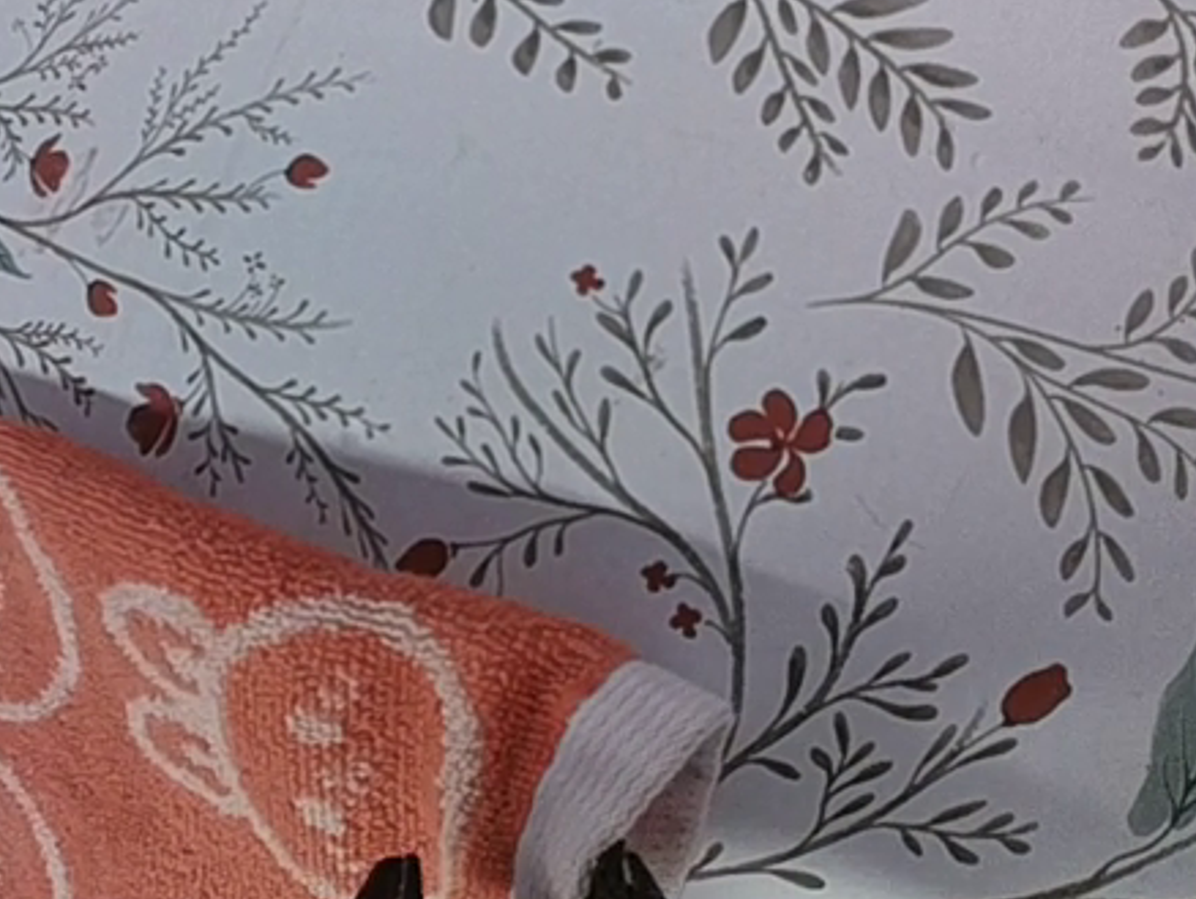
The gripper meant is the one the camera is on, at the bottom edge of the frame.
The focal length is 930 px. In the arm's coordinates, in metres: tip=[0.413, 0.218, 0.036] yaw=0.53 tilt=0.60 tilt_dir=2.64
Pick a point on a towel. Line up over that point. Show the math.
Towel: pixel (96, 733)
Where the gripper would land: (514, 879)
Error right in the picture: about -0.077 m
Error up in the picture: about 0.005 m
Picture right, in the arm's axes = (cos(yaw), sin(yaw)) = (cos(0.53), sin(0.53)) = (0.863, 0.506)
Picture up, in the arm's axes = (-sin(yaw), cos(yaw)) = (-0.506, 0.863)
Move = error right * picture right + error up * picture up = -0.077 * (0.863, 0.506) + 0.005 * (-0.506, 0.863) = (-0.069, -0.035) m
New position = tip + move = (0.413, 0.218) + (-0.069, -0.035) = (0.344, 0.183) m
Distance to move = sqrt((-0.069)^2 + (-0.035)^2) = 0.077 m
Lined up before the move (within 0.02 m)? 0.077 >= 0.02, so no
